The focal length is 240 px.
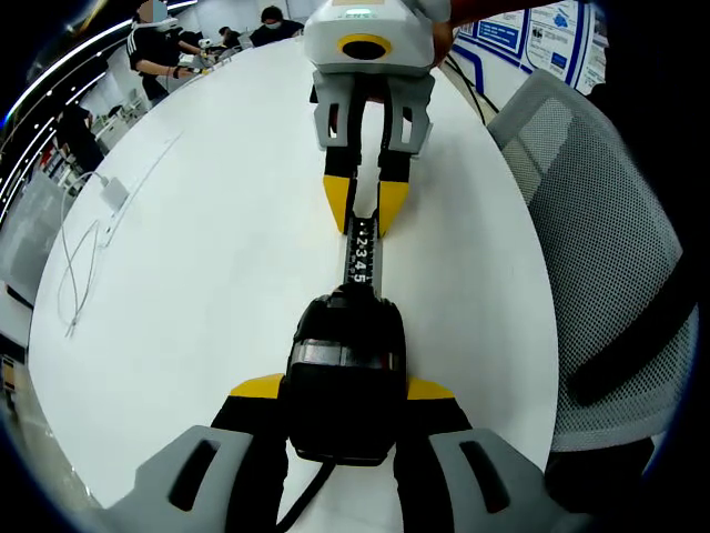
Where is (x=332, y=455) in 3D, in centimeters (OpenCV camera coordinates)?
(-0.6, 7.1, 6.9)

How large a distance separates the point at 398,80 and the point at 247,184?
0.614 feet

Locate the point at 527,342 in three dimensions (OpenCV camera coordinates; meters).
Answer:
(0.153, 0.062, 0.152)

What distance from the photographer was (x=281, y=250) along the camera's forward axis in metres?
0.19

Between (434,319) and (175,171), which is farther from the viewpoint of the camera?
(175,171)

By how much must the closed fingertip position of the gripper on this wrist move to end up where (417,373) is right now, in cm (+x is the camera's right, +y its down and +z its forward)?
(4.5, 1.5, 3.5)

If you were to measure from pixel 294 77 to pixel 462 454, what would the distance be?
2.131 feet

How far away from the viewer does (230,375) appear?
0.15m

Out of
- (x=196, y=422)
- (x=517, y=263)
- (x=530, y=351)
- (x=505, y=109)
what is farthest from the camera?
(x=505, y=109)

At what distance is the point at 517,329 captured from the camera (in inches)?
6.21

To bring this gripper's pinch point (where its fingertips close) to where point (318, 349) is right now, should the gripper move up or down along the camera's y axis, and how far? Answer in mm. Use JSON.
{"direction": "up", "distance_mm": 33}

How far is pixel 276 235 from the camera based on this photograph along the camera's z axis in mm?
197

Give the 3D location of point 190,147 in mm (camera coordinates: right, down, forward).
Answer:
(-274, -213, 295)

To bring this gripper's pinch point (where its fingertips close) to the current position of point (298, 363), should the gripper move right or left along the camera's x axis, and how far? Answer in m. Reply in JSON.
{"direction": "left", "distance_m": 0.019}

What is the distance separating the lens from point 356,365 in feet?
0.23

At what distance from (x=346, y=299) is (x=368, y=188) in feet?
0.54

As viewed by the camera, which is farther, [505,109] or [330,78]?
[505,109]

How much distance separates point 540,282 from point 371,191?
0.637ft

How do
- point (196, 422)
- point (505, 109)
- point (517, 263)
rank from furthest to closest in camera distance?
1. point (505, 109)
2. point (517, 263)
3. point (196, 422)

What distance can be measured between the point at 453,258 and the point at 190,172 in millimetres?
349

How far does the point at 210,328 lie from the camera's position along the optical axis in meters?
0.16

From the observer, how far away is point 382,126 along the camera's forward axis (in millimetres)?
272

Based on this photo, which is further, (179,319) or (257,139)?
(257,139)

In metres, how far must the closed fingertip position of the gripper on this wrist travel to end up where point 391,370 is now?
0.05

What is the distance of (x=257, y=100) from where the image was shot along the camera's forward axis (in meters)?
0.35

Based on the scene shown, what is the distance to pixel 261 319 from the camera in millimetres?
165

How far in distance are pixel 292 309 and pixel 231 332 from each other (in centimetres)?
5.3
